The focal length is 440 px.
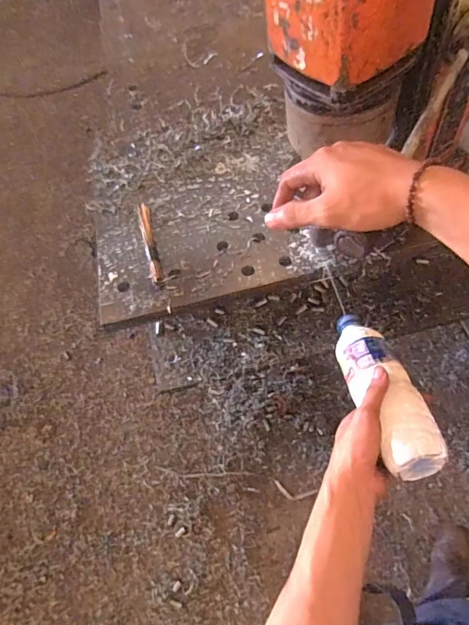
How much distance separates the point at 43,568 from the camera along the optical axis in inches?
48.30

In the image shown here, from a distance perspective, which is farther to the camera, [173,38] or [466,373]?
[466,373]

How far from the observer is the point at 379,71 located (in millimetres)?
441

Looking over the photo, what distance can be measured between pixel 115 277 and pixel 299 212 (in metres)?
0.533

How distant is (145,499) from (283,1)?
4.168ft

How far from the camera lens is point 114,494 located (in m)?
1.320

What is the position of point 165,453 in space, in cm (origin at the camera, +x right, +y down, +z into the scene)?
(-21.7, 44.4, 137.3)

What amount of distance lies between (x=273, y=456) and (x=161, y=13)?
4.225ft

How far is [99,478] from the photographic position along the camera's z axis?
1345mm

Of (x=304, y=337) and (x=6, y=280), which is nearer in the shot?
(x=304, y=337)

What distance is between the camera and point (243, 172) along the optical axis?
0.910m

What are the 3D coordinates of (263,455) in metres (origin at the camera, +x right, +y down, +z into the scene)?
(0.087, 0.439, 1.338)

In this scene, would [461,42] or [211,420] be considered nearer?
[461,42]

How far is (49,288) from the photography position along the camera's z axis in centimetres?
168.9

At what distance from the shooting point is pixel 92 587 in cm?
121.0

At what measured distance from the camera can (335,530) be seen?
1.349 feet

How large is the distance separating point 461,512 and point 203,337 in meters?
0.856

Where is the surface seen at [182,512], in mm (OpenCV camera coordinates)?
(-153, 586, 1278)

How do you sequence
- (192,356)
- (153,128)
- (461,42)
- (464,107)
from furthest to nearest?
1. (192,356)
2. (153,128)
3. (464,107)
4. (461,42)

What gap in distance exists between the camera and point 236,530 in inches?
49.02

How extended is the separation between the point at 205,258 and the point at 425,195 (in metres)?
0.533

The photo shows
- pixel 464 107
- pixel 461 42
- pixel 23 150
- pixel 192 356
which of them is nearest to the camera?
pixel 461 42

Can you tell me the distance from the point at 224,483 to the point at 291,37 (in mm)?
1179
